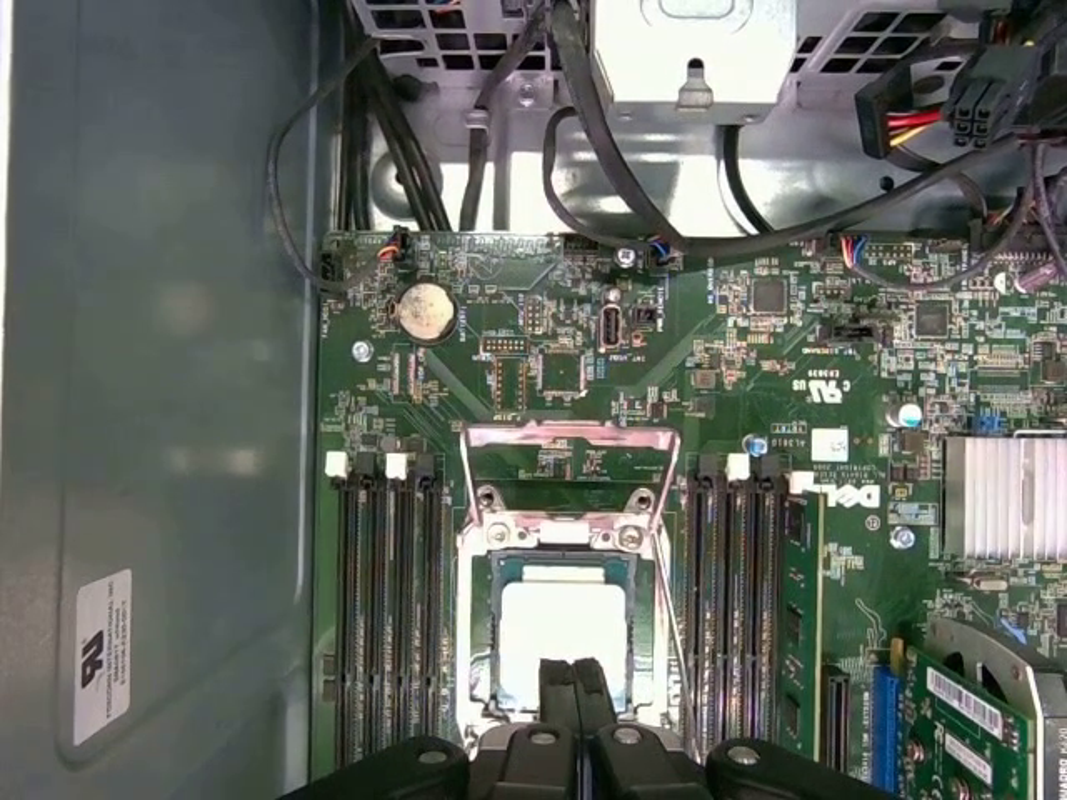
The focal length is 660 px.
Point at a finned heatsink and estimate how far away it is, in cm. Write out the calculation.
Position in the image: (1007, 494)
Opposite edges: (1005, 437), (1005, 559)
Apparent span = 559 - 437 = 122 px
True span ~ 4.2 cm
Distance from the camera = focal length * true span / apparent span = 660 * 4.2 / 122 = 22.7 cm
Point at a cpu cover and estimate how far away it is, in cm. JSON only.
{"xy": [520, 435], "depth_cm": 23.2}
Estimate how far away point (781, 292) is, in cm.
23.6
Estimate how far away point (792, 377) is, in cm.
23.6
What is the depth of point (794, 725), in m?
0.216
